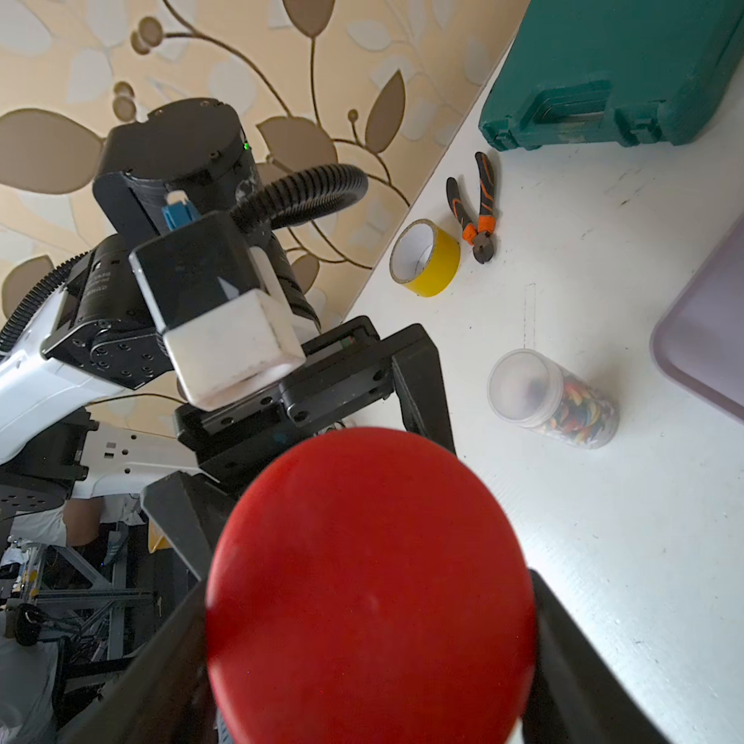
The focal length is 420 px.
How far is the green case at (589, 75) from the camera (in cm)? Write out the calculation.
Physical size ≈ 23.3 cm
Endpoints: (498, 75), (731, 75)
Size in pixels = 731 − 498 = 233 px
Distance = focal length × physical size ÷ size in pixels = 420 × 23.3 ÷ 233 = 42.0 cm
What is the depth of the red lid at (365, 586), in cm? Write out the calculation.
Physical size ≈ 6.5 cm
Endpoints: (208, 586), (531, 586)
Size in pixels = 531 − 208 = 323 px
Distance = focal length × physical size ÷ size in pixels = 420 × 6.5 ÷ 323 = 8.5 cm
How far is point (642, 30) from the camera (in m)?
0.382
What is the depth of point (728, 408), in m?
0.305
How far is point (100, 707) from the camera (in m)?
0.062
